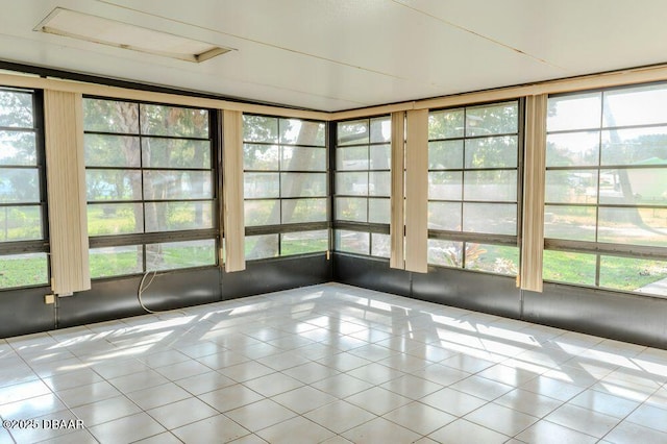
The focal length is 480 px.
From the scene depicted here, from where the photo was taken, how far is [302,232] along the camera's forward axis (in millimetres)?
7348

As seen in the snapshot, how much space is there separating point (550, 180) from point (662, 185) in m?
1.03

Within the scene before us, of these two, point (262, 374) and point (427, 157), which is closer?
point (262, 374)

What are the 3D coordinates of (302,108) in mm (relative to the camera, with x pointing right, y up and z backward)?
(-451, 1659, -7035)

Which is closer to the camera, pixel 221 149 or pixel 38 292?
pixel 38 292

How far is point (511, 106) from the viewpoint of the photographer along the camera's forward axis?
5543 millimetres

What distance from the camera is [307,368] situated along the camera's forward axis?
407 centimetres

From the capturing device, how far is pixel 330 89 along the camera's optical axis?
5.62m

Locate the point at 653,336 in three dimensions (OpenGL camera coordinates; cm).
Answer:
(307, -109, -459)

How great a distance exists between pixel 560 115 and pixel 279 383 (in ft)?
13.1

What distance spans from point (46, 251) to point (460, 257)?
4727 mm

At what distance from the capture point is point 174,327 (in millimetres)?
5199

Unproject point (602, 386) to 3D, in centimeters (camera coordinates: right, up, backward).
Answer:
(208, -127, -371)

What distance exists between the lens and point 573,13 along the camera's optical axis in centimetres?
310

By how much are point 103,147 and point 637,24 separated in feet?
16.8

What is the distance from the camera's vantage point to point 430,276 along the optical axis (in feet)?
20.9

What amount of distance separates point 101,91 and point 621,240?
5587 mm

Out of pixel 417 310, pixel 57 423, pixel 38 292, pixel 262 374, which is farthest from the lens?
pixel 417 310

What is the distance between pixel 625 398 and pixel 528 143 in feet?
9.08

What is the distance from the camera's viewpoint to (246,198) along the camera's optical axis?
6.60 meters

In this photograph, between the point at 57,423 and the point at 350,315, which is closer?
the point at 57,423

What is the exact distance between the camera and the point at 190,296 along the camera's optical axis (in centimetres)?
607

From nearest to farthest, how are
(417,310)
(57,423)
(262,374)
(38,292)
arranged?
(57,423)
(262,374)
(38,292)
(417,310)
